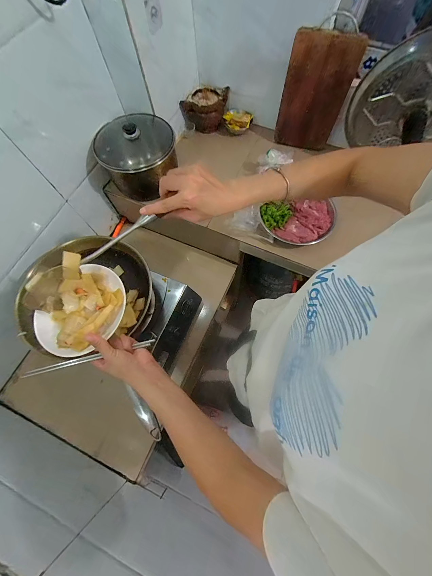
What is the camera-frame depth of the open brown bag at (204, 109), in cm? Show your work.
Edges: (179, 105), (226, 105)
Physical size across the view: about 16.8 cm
Size in pixels = 226 - 179 = 47 px
Focal length: about 230 px
Distance from the camera = focal length * physical size / size in pixels = 230 * 16.8 / 47 = 82.2 cm
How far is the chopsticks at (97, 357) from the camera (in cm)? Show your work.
Edges: (23, 374), (155, 342)
Physical size across the view: about 24.5 cm
Size in pixels = sqrt((155 - 23)^2 + (374 - 342)^2) = 136 px
Distance from the camera = focal length * physical size / size in pixels = 230 * 24.5 / 136 = 41.4 cm
